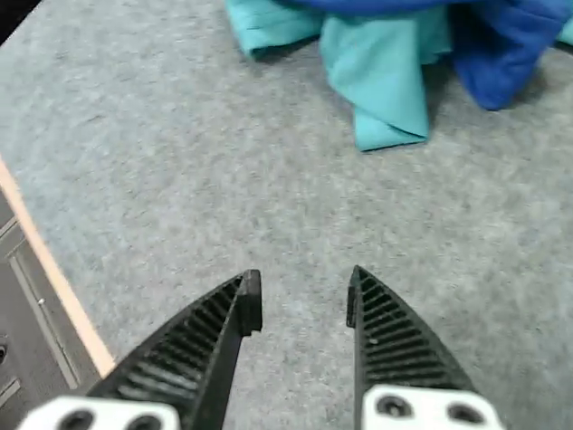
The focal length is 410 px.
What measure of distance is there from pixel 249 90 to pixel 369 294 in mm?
166

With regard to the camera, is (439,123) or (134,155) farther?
(134,155)

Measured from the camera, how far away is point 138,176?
0.822ft

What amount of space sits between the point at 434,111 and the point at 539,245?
80 millimetres

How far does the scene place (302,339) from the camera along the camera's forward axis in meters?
0.199

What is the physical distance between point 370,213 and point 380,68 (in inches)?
2.78

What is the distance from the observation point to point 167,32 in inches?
10.91

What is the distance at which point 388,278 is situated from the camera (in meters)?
0.196

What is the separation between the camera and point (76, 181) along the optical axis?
26.2cm

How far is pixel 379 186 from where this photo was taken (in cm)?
21.0

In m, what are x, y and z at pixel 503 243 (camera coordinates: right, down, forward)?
(0.097, 0.013, 0.187)

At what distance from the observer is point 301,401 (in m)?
0.191

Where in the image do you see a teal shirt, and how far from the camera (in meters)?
[378, 80], 0.203 meters

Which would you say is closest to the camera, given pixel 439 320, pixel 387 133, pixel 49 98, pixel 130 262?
pixel 439 320

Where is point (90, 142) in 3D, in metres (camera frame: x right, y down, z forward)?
(-0.129, -0.047, 0.268)

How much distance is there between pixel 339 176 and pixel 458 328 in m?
0.091

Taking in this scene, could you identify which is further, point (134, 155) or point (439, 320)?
point (134, 155)

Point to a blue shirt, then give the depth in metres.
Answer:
(491, 48), 0.194 metres

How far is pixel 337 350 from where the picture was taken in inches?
7.59
